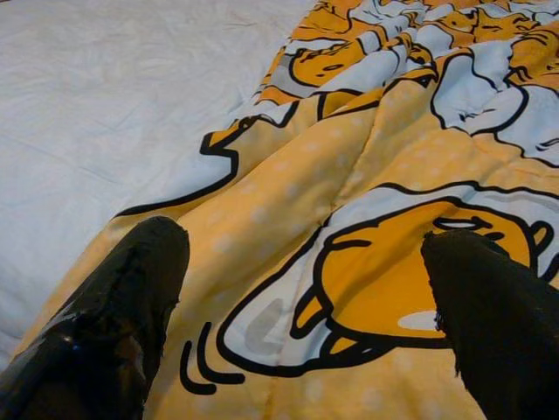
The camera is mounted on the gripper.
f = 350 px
From where this photo was taken, how far away is pixel [499, 108]? about 364 mm
What's the as-the-crow-flies distance from pixel [136, 60] to pixel [364, 36]? about 342 mm
What's the distance from my viewpoint to pixel [136, 60]? about 543 mm
Tell me which of pixel [364, 36] and pixel [451, 73] sits nearer to the lens. pixel [451, 73]
what depth is pixel [498, 53] at about 443 mm
Depth of pixel [298, 136] from the viewer? about 274 mm
Pixel [499, 108] from pixel [298, 136], distance? about 236 mm
Kindly provide the distance between pixel [451, 73] and pixel [73, 72]. about 506 mm
